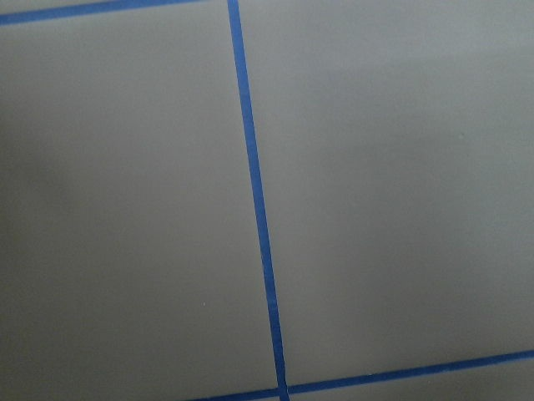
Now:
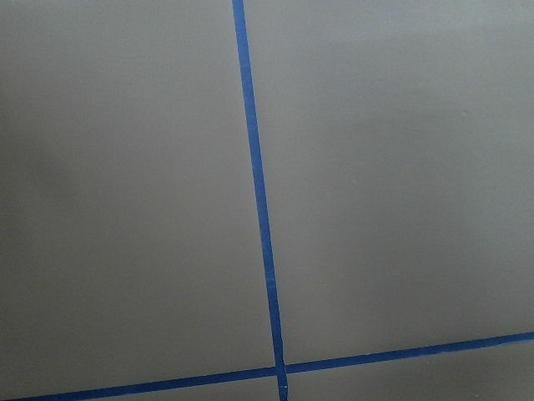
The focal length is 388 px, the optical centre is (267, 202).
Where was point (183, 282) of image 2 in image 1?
[186, 306]
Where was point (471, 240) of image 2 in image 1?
[469, 260]
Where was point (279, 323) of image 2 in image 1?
[281, 345]
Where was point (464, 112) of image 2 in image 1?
[460, 135]
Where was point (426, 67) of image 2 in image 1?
[423, 92]
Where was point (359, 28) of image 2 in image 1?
[356, 55]
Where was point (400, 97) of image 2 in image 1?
[397, 121]
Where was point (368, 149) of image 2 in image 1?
[366, 173]
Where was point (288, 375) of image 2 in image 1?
[290, 396]
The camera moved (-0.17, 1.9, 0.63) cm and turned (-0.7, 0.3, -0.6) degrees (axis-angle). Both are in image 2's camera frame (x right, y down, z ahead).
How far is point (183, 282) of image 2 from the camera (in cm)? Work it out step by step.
Same point in image 1: (186, 306)
Lens distortion: small
Corrected for the turn = (186, 306) rotated by (0.7, -0.3, 0.6) degrees = (183, 300)
Parallax in y = 300 - 282 = 18 px
Pixels from centre = 300 - 202 = 98 px
Depth = (focal length · move down - pixels from centre · move ahead) / parallax = (388 · 1.9 - 98 · 0.63) / 18 = (737.2 - 61.74) / 18 = 675.46 / 18 = 37.5 cm
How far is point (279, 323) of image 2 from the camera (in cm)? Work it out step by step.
Same point in image 1: (281, 345)
Lens distortion: small
Corrected for the turn = (281, 345) rotated by (0.7, -0.3, 0.6) degrees = (277, 340)
Parallax in y = 340 - 323 = 17 px
Pixels from centre = 340 - 202 = 138 px
Depth = (focal length · move down - pixels from centre · move ahead) / parallax = (388 · 1.9 - 138 · 0.63) / 17 = (737.2 - 86.94) / 17 = 650.26 / 17 = 38.3 cm
